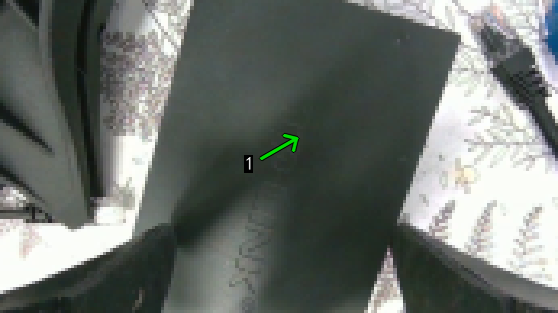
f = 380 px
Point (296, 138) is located 37 mm from the end effector's fingertips.
